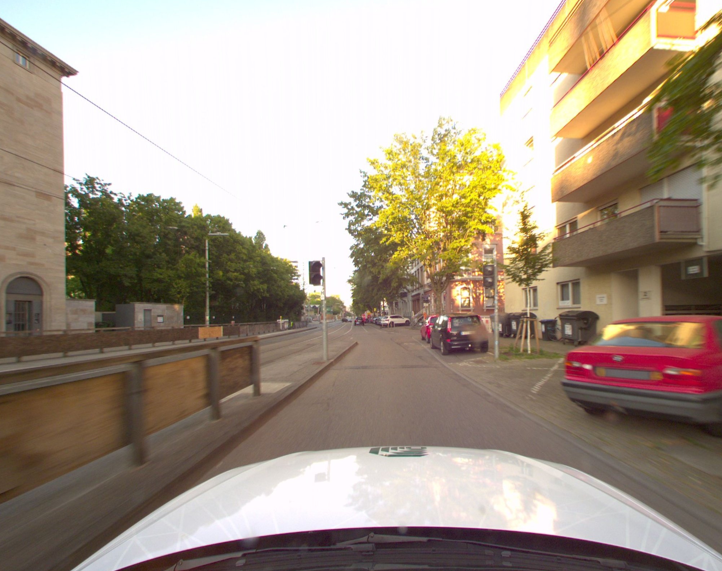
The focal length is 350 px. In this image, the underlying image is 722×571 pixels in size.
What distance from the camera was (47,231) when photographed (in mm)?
27601

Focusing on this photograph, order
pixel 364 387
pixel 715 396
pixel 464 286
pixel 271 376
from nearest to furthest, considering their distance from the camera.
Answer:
1. pixel 715 396
2. pixel 364 387
3. pixel 271 376
4. pixel 464 286

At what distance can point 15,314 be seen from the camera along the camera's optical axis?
2546cm

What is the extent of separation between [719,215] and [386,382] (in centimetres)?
1016

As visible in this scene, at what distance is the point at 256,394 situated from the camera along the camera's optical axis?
6266mm

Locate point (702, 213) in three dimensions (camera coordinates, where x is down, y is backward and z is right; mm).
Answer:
(-2053, -9355, 9801)

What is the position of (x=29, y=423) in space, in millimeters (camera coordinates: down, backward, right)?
(954, -2601, -2293)

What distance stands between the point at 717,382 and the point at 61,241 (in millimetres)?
36046

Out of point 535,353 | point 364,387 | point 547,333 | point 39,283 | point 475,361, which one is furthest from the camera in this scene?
point 39,283

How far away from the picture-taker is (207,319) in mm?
43065

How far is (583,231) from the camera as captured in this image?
14613mm

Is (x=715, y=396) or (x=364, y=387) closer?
(x=715, y=396)

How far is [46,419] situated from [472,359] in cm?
1030

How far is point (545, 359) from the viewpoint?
1029 cm

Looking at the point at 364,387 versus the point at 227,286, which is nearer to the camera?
the point at 364,387

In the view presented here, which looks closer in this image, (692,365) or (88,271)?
(692,365)

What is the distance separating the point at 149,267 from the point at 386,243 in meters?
28.0

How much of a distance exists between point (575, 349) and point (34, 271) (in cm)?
3340

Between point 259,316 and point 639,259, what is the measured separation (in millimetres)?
56780

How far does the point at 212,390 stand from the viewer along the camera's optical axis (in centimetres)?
486

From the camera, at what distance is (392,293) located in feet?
152

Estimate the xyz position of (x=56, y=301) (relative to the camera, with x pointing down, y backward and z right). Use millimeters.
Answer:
(1243, -27644, -21908)

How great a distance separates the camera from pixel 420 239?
23366 millimetres
